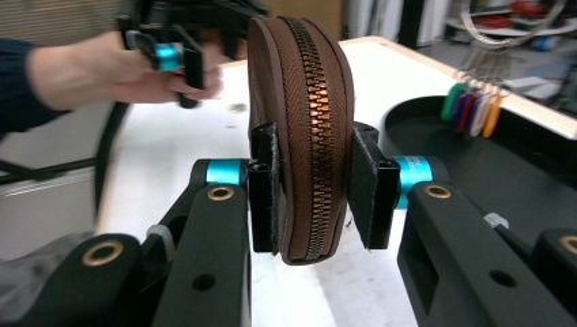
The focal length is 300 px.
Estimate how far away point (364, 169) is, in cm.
9.0
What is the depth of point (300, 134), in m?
0.10
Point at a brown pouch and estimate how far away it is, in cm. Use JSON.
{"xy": [300, 70], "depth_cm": 9.9}
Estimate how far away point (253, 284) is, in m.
0.22
